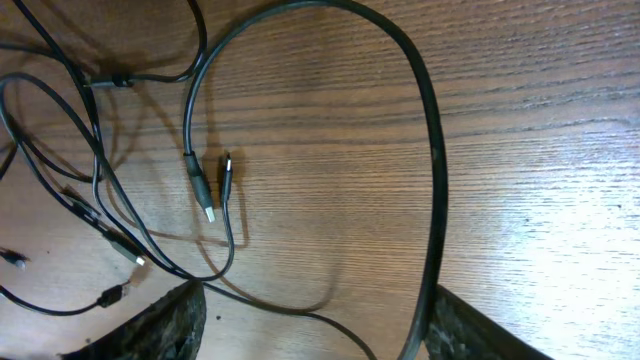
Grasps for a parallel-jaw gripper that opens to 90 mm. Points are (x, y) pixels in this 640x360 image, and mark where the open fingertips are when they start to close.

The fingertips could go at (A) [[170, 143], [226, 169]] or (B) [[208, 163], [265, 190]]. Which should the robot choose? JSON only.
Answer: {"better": "A", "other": "finger_hits_object"}

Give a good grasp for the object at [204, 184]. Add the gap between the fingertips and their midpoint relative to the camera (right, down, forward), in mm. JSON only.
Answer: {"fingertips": [[178, 198], [224, 144]], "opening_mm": 62, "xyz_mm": [-74, -4, 205]}

